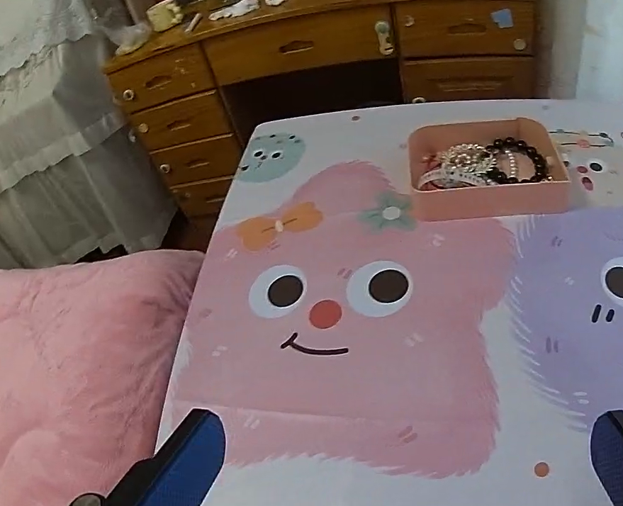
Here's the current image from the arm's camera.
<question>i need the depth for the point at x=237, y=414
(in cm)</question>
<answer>approx. 39.5 centimetres</answer>
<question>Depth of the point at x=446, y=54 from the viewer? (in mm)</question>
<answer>approx. 953 millimetres</answer>
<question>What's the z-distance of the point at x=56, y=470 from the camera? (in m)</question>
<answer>approx. 0.558 metres</answer>
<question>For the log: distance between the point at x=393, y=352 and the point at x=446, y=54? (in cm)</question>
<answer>approx. 84.4 centimetres</answer>
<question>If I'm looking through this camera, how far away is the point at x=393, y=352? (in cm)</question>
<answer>approx. 39.0 centimetres</answer>
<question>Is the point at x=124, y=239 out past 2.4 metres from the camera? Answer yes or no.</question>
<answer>no</answer>
